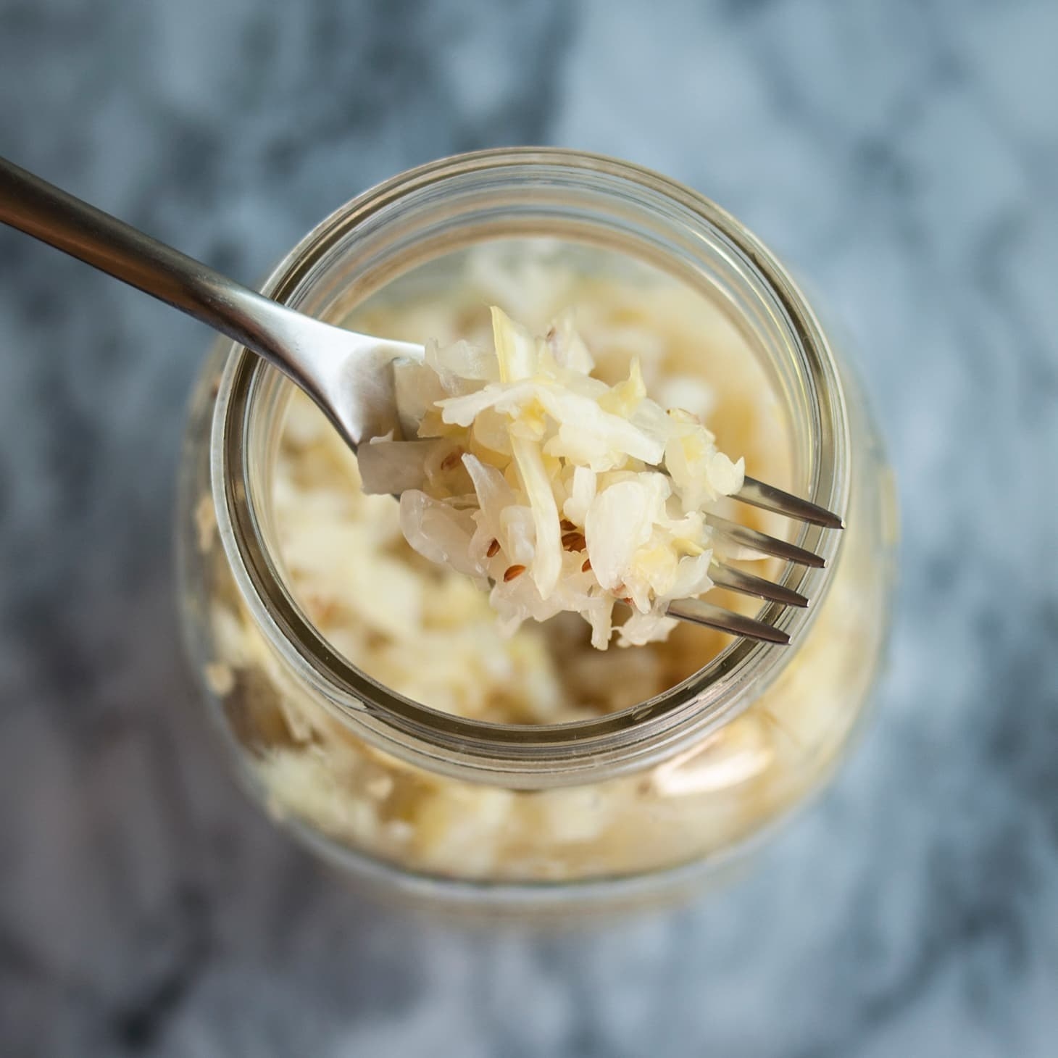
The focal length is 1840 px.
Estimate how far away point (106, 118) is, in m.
0.368
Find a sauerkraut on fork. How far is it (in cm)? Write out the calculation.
Location: (554, 482)
Edge pixels: (399, 390), (710, 581)
Apparent span = √((710 − 399)² + (581 − 390)²) = 365 px
Physical span ≈ 4.9 cm
Depth = focal length × physical span / apparent span = 1840 × 4.9 / 365 = 24.7 cm
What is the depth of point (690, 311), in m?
0.304
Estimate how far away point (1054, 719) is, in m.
0.356
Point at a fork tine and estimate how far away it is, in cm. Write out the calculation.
Location: (726, 621)
Edge pixels: (669, 604), (789, 639)
Apparent span = √((789 − 669)² + (639 − 604)²) = 125 px
Physical span ≈ 1.7 cm
Depth = focal length × physical span / apparent span = 1840 × 1.7 / 125 = 25.0 cm
